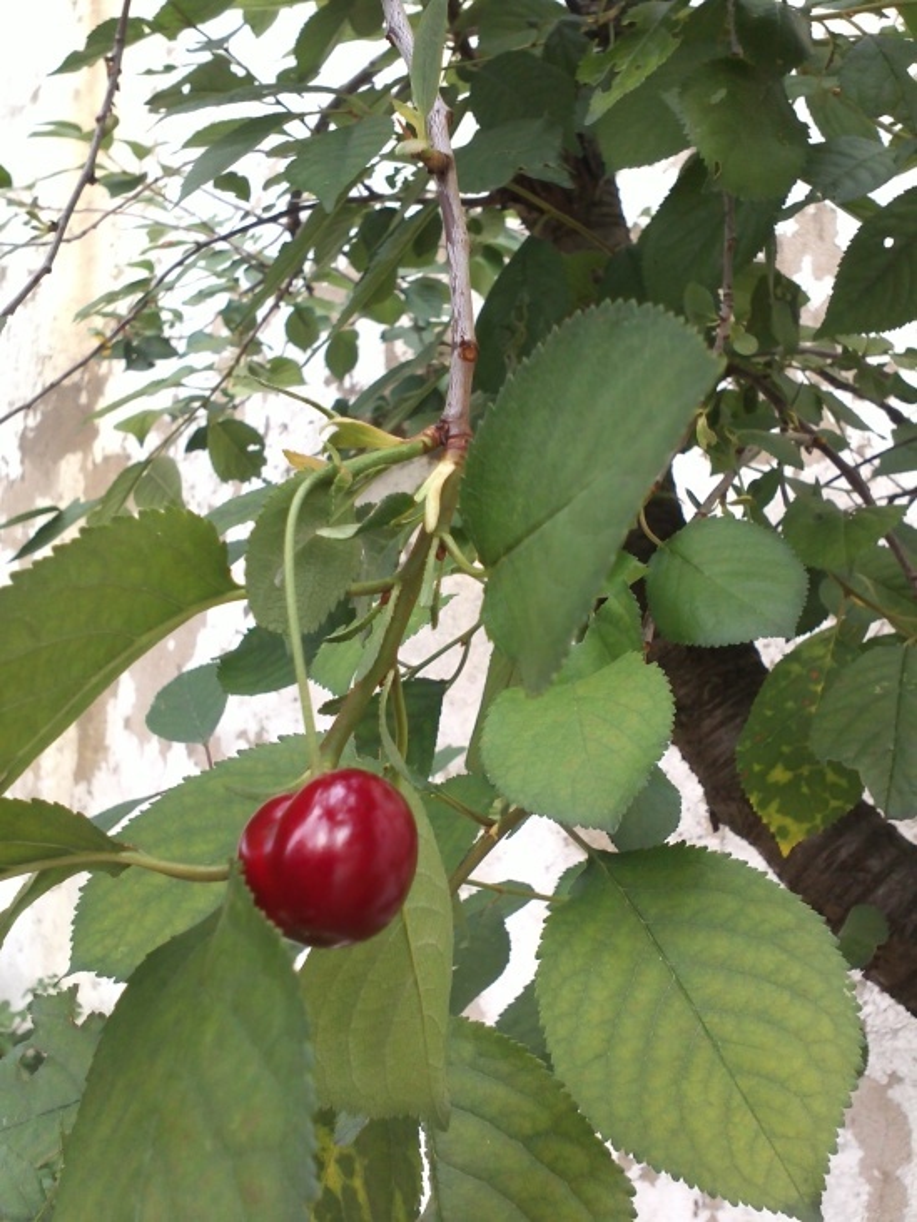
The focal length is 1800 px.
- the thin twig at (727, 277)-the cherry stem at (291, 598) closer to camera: The cherry stem
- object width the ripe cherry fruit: 2.1 centimetres
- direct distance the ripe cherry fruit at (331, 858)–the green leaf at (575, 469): 5.4 centimetres
